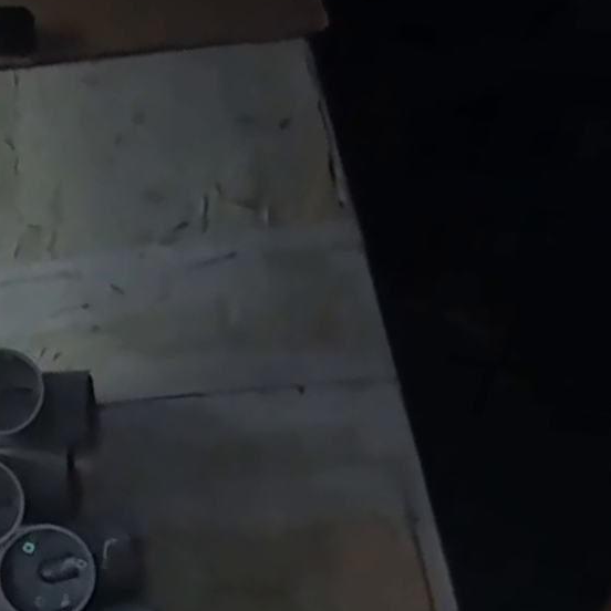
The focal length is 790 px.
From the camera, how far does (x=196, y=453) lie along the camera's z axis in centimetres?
34.8

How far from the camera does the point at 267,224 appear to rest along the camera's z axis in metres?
0.438

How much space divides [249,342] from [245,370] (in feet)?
0.053

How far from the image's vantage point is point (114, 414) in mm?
356

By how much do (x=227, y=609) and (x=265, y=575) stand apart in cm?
2.2

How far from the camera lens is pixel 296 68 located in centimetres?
51.6

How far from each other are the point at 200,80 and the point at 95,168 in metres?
0.091

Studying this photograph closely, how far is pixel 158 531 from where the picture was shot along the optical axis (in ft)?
1.062

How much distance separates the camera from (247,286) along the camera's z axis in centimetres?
40.8

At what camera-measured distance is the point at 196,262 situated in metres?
0.418

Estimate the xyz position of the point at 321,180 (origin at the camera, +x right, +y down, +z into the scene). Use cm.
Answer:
(0.6, -6.6, 46.3)

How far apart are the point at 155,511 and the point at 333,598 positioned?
0.084 metres

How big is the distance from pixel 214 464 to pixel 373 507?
0.073 metres

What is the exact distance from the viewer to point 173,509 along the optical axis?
0.330 metres

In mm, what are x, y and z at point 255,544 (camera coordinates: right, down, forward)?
(-21, 103, 328)

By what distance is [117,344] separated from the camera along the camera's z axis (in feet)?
1.247

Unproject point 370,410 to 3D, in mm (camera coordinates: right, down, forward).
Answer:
(29, 51, 378)

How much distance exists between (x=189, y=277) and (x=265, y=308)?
44 millimetres
